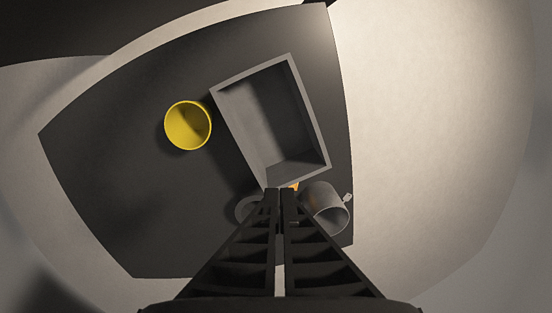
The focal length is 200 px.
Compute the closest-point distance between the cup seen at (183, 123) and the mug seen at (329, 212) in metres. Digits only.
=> 0.246
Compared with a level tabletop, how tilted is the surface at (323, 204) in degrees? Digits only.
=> 90
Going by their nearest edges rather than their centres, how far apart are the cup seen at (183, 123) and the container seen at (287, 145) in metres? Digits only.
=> 0.027
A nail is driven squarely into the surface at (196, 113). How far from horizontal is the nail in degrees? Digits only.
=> 90
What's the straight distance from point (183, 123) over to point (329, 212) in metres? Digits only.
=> 0.419
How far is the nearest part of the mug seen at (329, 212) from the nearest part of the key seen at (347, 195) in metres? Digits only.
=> 0.028
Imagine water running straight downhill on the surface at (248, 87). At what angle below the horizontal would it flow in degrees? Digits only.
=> 0
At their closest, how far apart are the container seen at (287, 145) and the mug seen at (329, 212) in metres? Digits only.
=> 0.085
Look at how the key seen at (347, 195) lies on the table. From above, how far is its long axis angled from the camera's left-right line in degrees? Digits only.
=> 58
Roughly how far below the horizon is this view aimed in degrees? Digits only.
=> 65
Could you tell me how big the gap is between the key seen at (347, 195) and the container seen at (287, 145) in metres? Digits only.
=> 0.168
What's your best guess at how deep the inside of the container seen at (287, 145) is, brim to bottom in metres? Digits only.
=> 0.092
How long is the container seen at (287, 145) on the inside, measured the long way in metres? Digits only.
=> 0.201
